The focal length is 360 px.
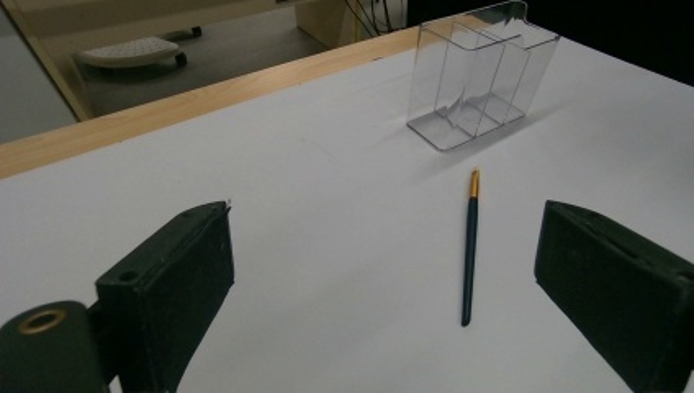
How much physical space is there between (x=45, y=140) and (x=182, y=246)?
43.2 cm

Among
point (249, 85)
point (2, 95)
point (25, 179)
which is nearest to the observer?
point (25, 179)

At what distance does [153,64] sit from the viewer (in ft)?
5.57

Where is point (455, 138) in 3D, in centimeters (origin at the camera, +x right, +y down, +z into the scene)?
(10.2, -5.5, 33.4)

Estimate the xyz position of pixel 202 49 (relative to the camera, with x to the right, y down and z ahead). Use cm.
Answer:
(-74.4, -75.2, 181.1)

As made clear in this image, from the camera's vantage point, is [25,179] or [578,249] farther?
[25,179]

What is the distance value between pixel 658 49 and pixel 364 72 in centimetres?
63.0

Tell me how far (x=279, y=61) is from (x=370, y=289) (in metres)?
1.70

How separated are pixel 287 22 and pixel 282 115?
1.95m

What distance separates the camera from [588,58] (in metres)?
0.48

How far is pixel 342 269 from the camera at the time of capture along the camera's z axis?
0.25 metres

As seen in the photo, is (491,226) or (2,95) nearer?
(491,226)

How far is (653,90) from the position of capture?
42.0 cm

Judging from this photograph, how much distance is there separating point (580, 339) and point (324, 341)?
0.16 m

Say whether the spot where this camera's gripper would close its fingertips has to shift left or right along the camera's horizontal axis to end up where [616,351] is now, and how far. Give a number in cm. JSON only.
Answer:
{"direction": "right", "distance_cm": 4.5}

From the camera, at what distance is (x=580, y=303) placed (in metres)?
0.08

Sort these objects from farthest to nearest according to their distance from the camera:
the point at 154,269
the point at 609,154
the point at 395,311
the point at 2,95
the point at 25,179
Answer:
the point at 2,95
the point at 609,154
the point at 25,179
the point at 395,311
the point at 154,269

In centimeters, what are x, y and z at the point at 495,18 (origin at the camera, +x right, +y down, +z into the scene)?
(14.4, -17.4, 34.4)

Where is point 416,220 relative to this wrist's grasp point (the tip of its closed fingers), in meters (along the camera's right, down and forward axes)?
(0.045, 0.011, 0.169)

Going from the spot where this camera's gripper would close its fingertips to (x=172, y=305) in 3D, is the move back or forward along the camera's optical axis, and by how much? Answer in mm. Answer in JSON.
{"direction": "back", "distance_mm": 46}

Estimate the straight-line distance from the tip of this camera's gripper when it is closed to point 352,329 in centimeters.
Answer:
13.1

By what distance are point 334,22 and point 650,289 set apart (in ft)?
6.08

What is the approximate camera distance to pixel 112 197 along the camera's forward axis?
0.30 meters

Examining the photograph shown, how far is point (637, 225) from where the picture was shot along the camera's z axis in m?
0.28

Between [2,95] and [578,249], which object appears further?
[2,95]

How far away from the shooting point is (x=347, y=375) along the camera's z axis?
0.663ft

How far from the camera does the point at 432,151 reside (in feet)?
1.12
